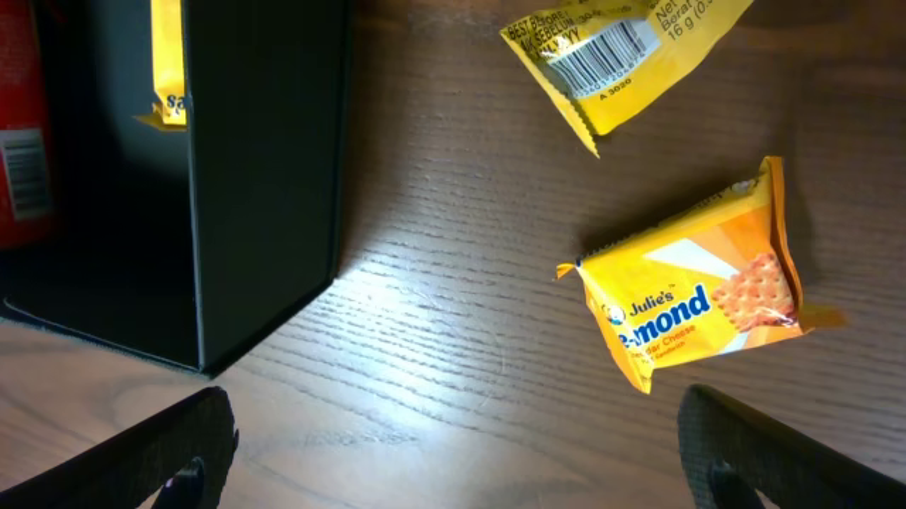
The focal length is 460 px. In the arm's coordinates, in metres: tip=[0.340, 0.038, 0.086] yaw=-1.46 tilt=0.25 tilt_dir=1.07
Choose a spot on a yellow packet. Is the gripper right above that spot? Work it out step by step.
Yellow packet: pixel (605, 50)
Where the gripper would land: (500, 269)
Offset right in the image ≈ 0.030 m
Offset up in the image ≈ 0.078 m
Image right, in the arm's axes = (cos(yaw), sin(yaw)) = (cos(-1.46), sin(-1.46)) = (0.111, -0.994)
Image up, in the arm's axes = (-sin(yaw), cos(yaw)) = (0.994, 0.111)
Move = offset right · image right + offset up · image up = 0.030 · (0.111, -0.994) + 0.078 · (0.994, 0.111) = (0.081, -0.021) m
Target = tip + move = (0.340, 0.038) + (0.081, -0.021) = (0.421, 0.017) m
Distance to move = √(0.081² + (-0.021)²) = 0.084 m
Lined up (within 0.02 m)? 0.084 ≥ 0.02, so no
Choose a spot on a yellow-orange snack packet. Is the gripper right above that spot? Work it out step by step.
Yellow-orange snack packet: pixel (694, 287)
Where the gripper would land: (500, 269)
Offset right in the image ≈ 0.066 m
Offset up in the image ≈ 0.008 m, after correcting for the viewing angle (in raw pixels, the point is below the landing spot)
Image right, in the arm's axes = (cos(yaw), sin(yaw)) = (cos(-1.46), sin(-1.46)) = (0.111, -0.994)
Image up, in the arm's axes = (-sin(yaw), cos(yaw)) = (0.994, 0.111)
Move = offset right · image right + offset up · image up = 0.066 · (0.111, -0.994) + 0.008 · (0.994, 0.111) = (0.015, -0.065) m
Target = tip + move = (0.340, 0.038) + (0.015, -0.065) = (0.355, -0.027) m
Distance to move = √(0.015² + (-0.065)²) = 0.067 m
Lined up (within 0.02 m)? 0.067 ≥ 0.02, so no
